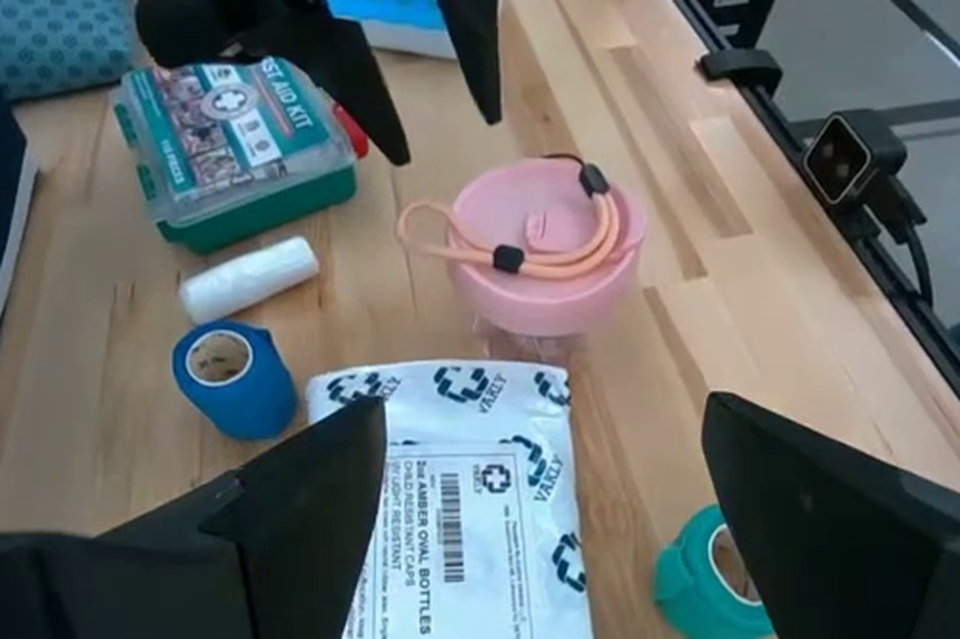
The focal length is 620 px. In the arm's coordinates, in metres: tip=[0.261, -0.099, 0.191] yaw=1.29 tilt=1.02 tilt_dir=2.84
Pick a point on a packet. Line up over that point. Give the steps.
Packet: pixel (476, 500)
Spot straight below the gripper: (511, 619)
Error right in the picture ≈ -0.014 m
Error up in the picture ≈ 0.043 m
Picture right, in the arm's axes = (cos(yaw), sin(yaw)) = (cos(1.29), sin(1.29)) = (0.277, 0.961)
Picture up, in the arm's axes = (-sin(yaw), cos(yaw)) = (-0.961, 0.277)
Move = error right × picture right + error up × picture up = -0.014 × (0.277, 0.961) + 0.043 × (-0.961, 0.277) = (-0.045, -0.002) m
New position = tip + move = (0.261, -0.099) + (-0.045, -0.002) = (0.216, -0.101) m
Length of the move = √((-0.045)² + (-0.002)²) = 0.045 m
Lined up to begin with (within 0.02 m)? 0.045 ≥ 0.02, so no
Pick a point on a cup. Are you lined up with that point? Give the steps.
Cup: pixel (546, 248)
Spot straight below the gripper: (511, 619)
Error right in the picture ≈ 0.015 m
Error up in the picture ≈ 0.141 m
Picture right, in the arm's axes = (cos(yaw), sin(yaw)) = (cos(1.29), sin(1.29)) = (0.277, 0.961)
Picture up, in the arm's axes = (-sin(yaw), cos(yaw)) = (-0.961, 0.277)
Move = error right × picture right + error up × picture up = 0.015 × (0.277, 0.961) + 0.141 × (-0.961, 0.277) = (-0.131, 0.053) m
New position = tip + move = (0.261, -0.099) + (-0.131, 0.053) = (0.130, -0.046) m
Length of the move = √((-0.131)² + 0.053²) = 0.141 m
Lined up (within 0.02 m)? 0.141 ≥ 0.02, so no
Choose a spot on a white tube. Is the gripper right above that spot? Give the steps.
White tube: pixel (249, 277)
Spot straight below the gripper: (511, 619)
Error right in the picture ≈ -0.144 m
Error up in the picture ≈ 0.177 m
Picture right, in the arm's axes = (cos(yaw), sin(yaw)) = (cos(1.29), sin(1.29)) = (0.277, 0.961)
Picture up, in the arm's axes = (-sin(yaw), cos(yaw)) = (-0.961, 0.277)
Move = error right × picture right + error up × picture up = -0.144 × (0.277, 0.961) + 0.177 × (-0.961, 0.277) = (-0.210, -0.089) m
New position = tip + move = (0.261, -0.099) + (-0.210, -0.089) = (0.051, -0.188) m
Length of the move = √((-0.210)² + (-0.089)²) = 0.228 m
Lined up (within 0.02 m)? 0.228 ≥ 0.02, so no
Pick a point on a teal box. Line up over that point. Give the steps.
Teal box: pixel (237, 132)
Spot straight below the gripper: (511, 619)
Error right in the picture ≈ -0.164 m
Error up in the picture ≈ 0.265 m
Picture right, in the arm's axes = (cos(yaw), sin(yaw)) = (cos(1.29), sin(1.29)) = (0.277, 0.961)
Picture up, in the arm's axes = (-sin(yaw), cos(yaw)) = (-0.961, 0.277)
Move = error right × picture right + error up × picture up = -0.164 × (0.277, 0.961) + 0.265 × (-0.961, 0.277) = (-0.300, -0.084) m
New position = tip + move = (0.261, -0.099) + (-0.300, -0.084) = (-0.039, -0.183) m
Length of the move = √((-0.300)² + (-0.084)²) = 0.312 m
Lined up to begin with (within 0.02 m)? 0.312 ≥ 0.02, so no
